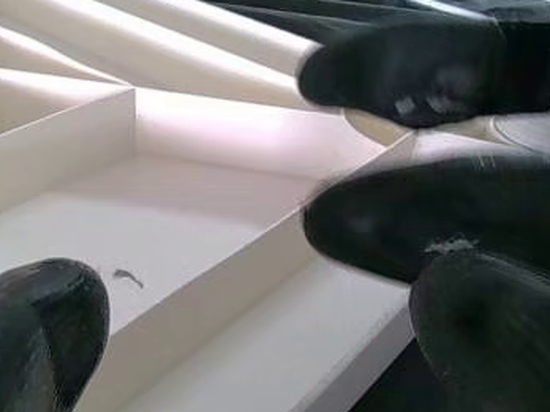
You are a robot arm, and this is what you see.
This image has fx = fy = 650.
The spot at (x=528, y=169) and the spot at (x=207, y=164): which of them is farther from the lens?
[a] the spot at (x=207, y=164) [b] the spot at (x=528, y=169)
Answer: [a]
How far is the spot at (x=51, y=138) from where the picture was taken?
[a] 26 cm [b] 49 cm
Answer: [a]
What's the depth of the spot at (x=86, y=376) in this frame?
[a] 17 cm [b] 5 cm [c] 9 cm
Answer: [c]
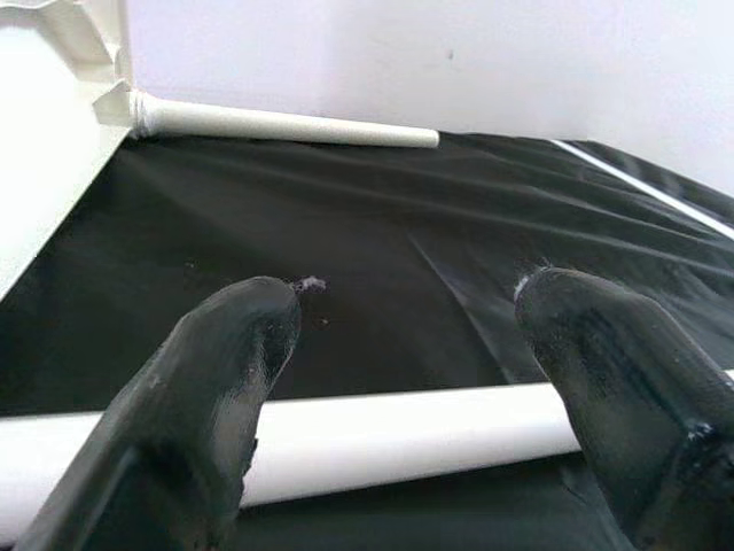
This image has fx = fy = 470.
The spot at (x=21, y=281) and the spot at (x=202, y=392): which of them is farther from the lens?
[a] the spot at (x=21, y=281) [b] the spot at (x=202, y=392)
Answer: [a]
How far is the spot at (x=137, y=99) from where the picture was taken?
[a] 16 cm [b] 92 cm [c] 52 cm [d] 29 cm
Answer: [c]
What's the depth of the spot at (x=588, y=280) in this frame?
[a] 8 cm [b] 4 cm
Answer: [a]
